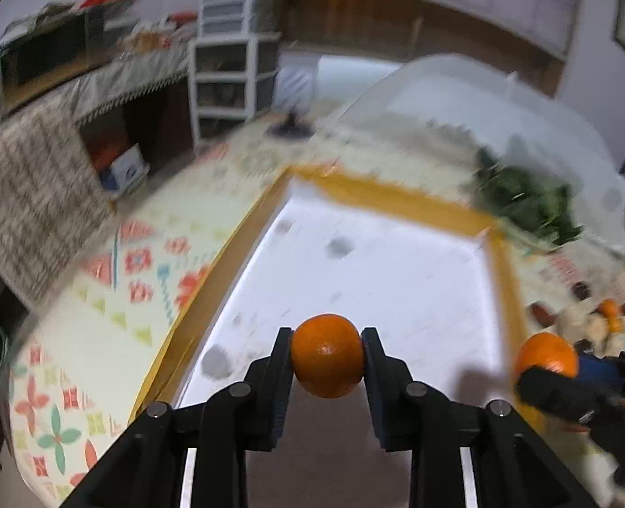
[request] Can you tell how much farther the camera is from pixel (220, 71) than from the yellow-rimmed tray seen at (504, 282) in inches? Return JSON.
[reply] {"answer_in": 36.2}
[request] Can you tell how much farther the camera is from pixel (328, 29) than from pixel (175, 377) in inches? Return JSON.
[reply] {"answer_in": 40.2}
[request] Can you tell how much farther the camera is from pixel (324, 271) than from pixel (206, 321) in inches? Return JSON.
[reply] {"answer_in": 2.2}
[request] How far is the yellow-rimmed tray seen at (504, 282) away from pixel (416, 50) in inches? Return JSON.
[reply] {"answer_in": 56.1}
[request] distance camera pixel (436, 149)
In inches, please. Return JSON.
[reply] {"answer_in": 17.2}
